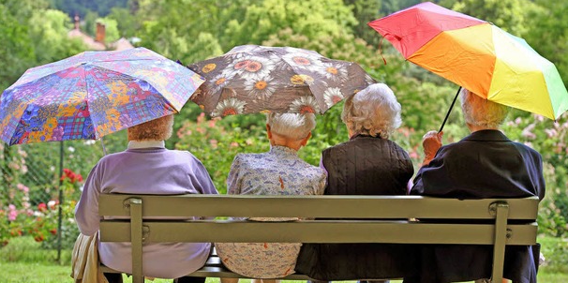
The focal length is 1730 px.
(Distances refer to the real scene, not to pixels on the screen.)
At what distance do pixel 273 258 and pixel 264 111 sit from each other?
59 centimetres

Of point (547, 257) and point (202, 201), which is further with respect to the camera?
point (547, 257)

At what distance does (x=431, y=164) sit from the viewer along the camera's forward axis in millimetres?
6267

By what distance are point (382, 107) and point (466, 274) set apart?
0.74 meters

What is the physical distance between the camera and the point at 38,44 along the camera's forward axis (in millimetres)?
43044

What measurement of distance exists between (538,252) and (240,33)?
31615mm

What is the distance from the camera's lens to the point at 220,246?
21.1ft

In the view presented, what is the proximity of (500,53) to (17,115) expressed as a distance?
1.71m

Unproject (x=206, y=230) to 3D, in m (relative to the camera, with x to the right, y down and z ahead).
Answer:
(-0.27, 0.31, 5.95)

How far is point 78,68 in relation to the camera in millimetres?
6232

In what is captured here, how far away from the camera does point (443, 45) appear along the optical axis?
623cm

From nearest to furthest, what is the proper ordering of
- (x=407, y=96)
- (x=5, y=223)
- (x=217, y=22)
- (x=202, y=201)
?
(x=202, y=201)
(x=5, y=223)
(x=407, y=96)
(x=217, y=22)

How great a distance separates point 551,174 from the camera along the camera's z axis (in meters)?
17.7

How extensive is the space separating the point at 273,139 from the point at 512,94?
105cm

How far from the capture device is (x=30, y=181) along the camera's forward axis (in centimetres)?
1771

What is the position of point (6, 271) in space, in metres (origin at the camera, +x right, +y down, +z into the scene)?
(-2.08, 0.97, 12.95)

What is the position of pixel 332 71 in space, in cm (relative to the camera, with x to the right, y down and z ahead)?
(19, -28, 684)

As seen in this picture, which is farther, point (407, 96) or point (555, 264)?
point (407, 96)

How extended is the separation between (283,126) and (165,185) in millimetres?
678

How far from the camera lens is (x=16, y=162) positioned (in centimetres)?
1684

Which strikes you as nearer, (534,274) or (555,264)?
(534,274)

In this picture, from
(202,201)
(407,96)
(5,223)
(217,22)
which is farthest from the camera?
(217,22)

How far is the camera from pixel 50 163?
1821cm
